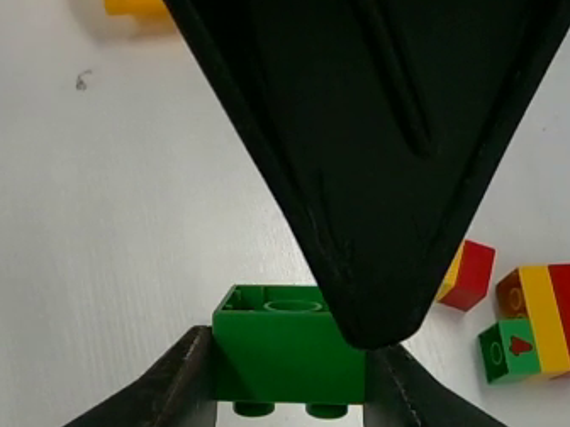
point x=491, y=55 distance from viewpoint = 9.1 centimetres
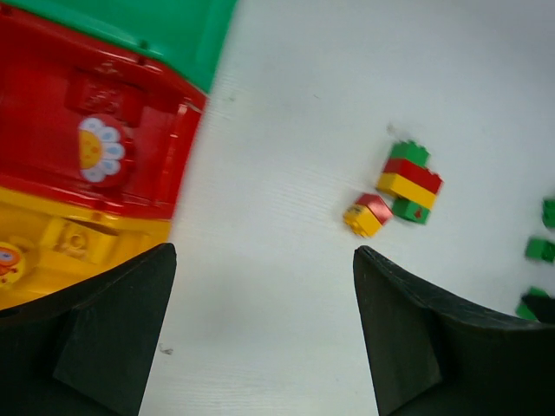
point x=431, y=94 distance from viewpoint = 41.1 centimetres
